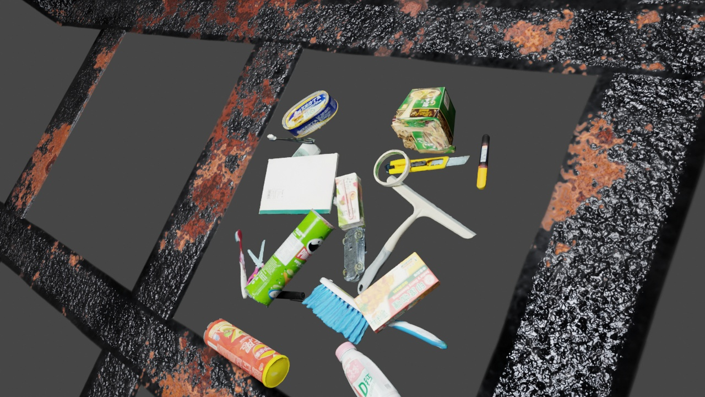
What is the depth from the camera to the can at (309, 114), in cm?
129.9
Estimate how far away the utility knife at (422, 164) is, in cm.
109.2
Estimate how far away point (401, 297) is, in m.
0.963
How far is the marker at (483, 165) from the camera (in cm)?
102.5
